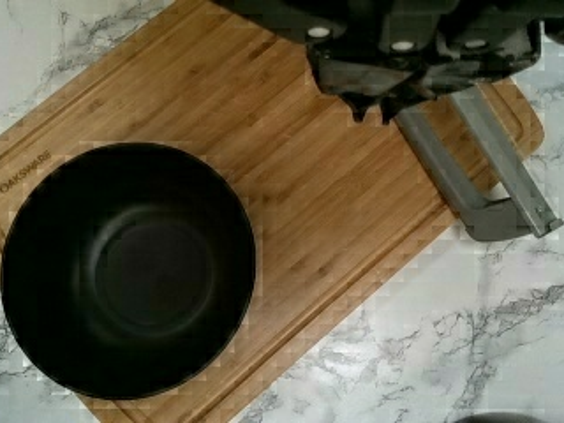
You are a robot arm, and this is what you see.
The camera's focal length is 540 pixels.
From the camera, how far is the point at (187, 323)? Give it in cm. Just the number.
41.4

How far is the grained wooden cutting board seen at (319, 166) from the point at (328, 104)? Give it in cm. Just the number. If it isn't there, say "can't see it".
5.3

